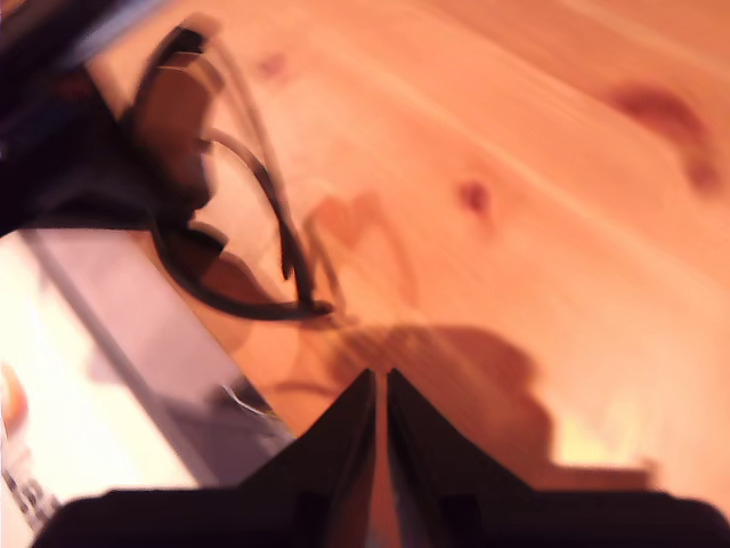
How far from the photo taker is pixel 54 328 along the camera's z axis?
0.308 meters

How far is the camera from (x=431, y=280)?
0.265 meters

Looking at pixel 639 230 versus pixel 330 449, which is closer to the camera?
pixel 330 449

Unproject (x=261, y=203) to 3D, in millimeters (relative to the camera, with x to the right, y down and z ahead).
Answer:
(-65, -43, 304)

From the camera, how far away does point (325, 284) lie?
27.8 centimetres

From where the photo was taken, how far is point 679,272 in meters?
0.237

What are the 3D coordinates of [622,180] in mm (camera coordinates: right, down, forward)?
(122, -47, 254)

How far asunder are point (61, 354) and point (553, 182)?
289mm

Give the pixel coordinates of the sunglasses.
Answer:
[222,244]

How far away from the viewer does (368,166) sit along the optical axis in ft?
0.960

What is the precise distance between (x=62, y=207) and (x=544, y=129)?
22.5 centimetres

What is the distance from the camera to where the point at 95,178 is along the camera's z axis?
156 millimetres

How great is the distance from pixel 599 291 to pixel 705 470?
85 millimetres

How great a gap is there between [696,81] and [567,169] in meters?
0.076

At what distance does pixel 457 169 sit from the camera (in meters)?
0.278

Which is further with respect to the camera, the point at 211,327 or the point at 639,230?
the point at 211,327

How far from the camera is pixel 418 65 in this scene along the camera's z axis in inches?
11.91

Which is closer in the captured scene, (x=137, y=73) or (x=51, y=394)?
(x=51, y=394)
